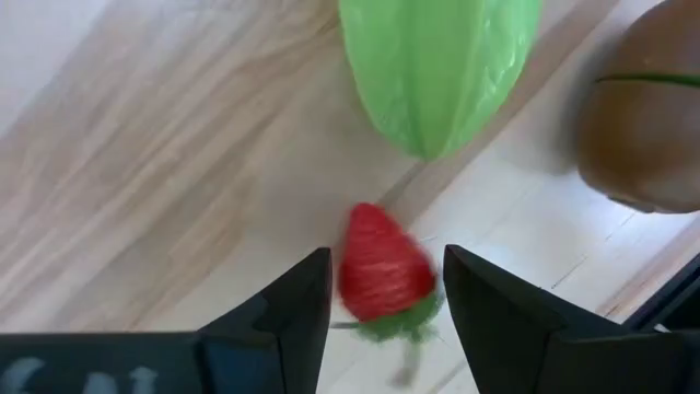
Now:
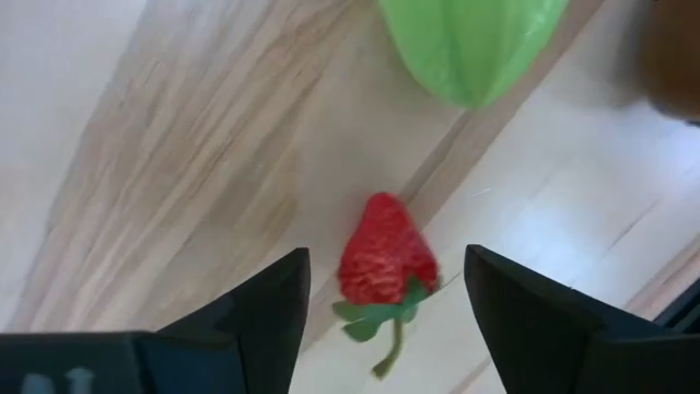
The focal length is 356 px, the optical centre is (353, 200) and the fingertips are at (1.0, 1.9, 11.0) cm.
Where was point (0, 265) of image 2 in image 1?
out of view
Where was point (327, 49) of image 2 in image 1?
[291, 84]
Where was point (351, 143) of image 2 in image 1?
[308, 176]
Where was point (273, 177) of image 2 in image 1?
[223, 199]
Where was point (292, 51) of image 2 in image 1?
[257, 80]
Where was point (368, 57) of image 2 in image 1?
[331, 97]
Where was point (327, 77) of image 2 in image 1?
[288, 111]
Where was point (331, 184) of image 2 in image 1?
[284, 212]
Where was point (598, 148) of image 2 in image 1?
[537, 207]
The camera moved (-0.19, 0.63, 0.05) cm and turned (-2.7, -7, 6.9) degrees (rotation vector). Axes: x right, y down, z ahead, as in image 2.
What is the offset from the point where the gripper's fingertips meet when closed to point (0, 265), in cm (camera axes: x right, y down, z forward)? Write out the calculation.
In image 1: out of view, so can't triangulate
Depth ≈ 10.8 cm
Right of the camera = (x − centre x) × depth / focal length = (0 − 353) × 10.8 / 356 = -10.7 cm
Down from the camera = (y − centre y) × depth / focal length = (265 − 200) × 10.8 / 356 = 2.0 cm
Offset = (right, down, depth) − fingertips = (-10.7, 2.0, 10.8) − (1.0, 1.9, 11.0) = (-11.7, 0.1, -0.2) cm
Between the fingers? no
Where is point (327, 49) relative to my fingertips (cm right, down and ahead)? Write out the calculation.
In image 1: (291, 84)
Lens distortion: small
Corrected for the turn = (291, 84) rotated by (2.7, 7, -6.9) degrees = (320, 73)
Disparity in y = 73 − 49 = 24 px
Pixels from centre = 73 − 200 = -127 px
Depth = (focal length × move down − pixels from centre × move ahead) / disparity = (356 × 0.63 − (-127) × 0.05) / 24 = (224.28 − (-6.35)) / 24 = 230.63 / 24 = 9.6 cm
Right of the camera = (x − centre x) × depth / focal length = (327 − 353) × 9.6 / 356 = -0.7 cm
Down from the camera = (y − centre y) × depth / focal length = (49 − 200) × 9.6 / 356 = -4.1 cm
Offset = (right, down, depth) − fingertips = (-0.7, -4.1, 9.6) − (1.0, 1.9, 11.0) = (-1.7, -6.0, -1.4) cm
Between the fingers? no
